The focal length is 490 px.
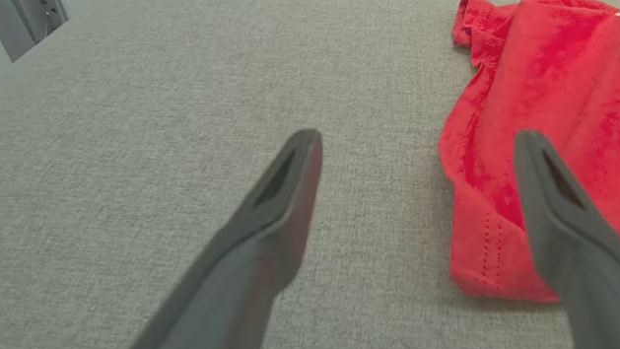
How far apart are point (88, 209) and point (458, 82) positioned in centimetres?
20.3

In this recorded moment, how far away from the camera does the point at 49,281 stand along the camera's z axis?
0.712ft

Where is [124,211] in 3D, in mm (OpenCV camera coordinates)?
(-81, 16, 236)

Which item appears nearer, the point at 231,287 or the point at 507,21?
the point at 231,287

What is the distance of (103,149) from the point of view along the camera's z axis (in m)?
0.267

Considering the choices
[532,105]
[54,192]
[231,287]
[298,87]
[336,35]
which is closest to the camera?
[231,287]

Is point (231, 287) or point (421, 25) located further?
point (421, 25)

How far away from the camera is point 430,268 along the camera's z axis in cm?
19.9

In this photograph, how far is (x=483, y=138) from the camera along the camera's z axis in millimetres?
221

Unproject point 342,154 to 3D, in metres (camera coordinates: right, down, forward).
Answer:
(0.017, -0.010, 0.245)

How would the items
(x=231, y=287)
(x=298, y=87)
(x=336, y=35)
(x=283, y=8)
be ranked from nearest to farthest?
(x=231, y=287), (x=298, y=87), (x=336, y=35), (x=283, y=8)

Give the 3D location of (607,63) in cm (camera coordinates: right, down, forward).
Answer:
(14.6, -5.4, 21.2)

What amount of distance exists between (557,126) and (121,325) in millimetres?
199

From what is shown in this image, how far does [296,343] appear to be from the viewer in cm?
18.8

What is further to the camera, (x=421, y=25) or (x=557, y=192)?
(x=421, y=25)

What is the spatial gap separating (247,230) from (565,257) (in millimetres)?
51

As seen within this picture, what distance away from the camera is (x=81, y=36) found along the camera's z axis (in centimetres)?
37.2

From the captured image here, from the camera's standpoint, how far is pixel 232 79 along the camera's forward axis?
0.978ft

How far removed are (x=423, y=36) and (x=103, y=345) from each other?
0.247m

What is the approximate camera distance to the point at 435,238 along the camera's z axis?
0.207 m

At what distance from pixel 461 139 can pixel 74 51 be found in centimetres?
27.2

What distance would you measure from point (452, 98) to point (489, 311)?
0.127 metres

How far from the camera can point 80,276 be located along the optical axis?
0.709 ft
